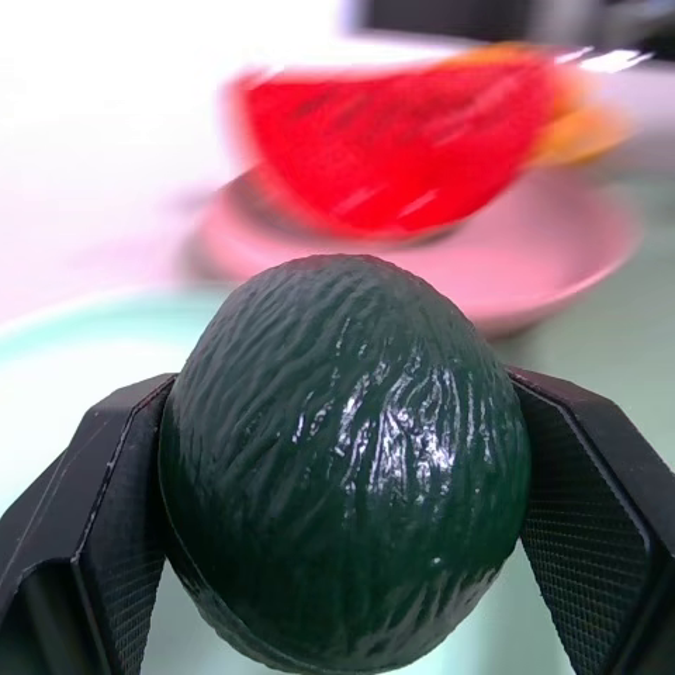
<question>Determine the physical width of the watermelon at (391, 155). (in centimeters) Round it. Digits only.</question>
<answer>8</answer>
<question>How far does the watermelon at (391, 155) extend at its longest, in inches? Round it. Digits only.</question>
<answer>5</answer>
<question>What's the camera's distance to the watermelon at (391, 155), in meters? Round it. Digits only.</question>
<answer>0.26</answer>
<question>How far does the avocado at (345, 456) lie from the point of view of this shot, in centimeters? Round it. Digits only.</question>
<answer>6</answer>
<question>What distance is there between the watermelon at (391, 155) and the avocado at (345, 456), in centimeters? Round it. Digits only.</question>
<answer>23</answer>
